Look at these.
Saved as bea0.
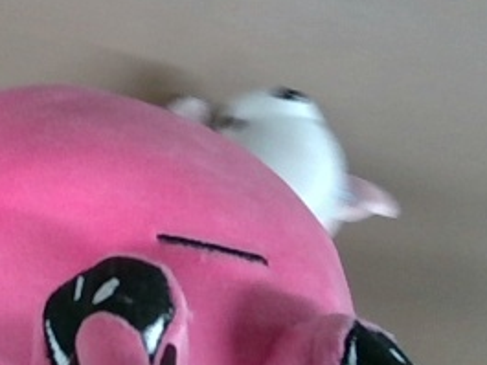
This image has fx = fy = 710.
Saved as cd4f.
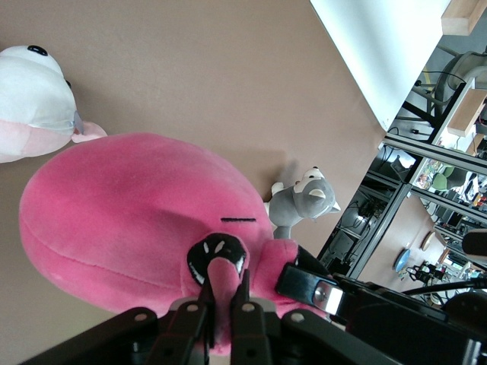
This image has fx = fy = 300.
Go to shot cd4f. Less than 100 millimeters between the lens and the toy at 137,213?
no
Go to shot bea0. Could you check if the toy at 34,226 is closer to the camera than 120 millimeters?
no
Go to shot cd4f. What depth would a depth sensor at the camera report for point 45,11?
Close to 372 millimeters.
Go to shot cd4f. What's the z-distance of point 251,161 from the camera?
I'd estimate 725 millimeters.
